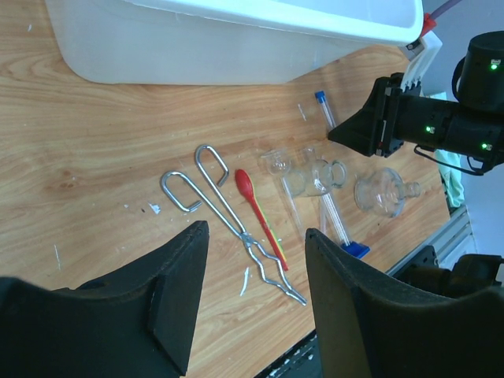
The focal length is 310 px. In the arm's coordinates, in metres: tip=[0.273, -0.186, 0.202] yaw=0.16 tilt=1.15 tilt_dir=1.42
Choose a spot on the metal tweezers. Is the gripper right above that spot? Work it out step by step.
Metal tweezers: at (240, 232)
Spot straight below the gripper: (147, 235)
Offset right in the image ~ 0.109 m
Offset up in the image ~ 0.009 m
Image right, in the arm's axes = (cos(yaw), sin(yaw)) = (cos(0.16), sin(0.16)) = (0.987, 0.159)
Image up, in the arm's axes = (-sin(yaw), cos(yaw)) = (-0.159, 0.987)
Move = offset right * image right + offset up * image up = 0.109 * (0.987, 0.159) + 0.009 * (-0.159, 0.987) = (0.106, 0.026) m
Target = tip + move = (0.273, -0.186) + (0.106, 0.026) = (0.379, -0.160) m
Length of the move = sqrt(0.106**2 + 0.026**2) = 0.109 m
Lined up (within 0.02 m)? 0.109 >= 0.02, so no
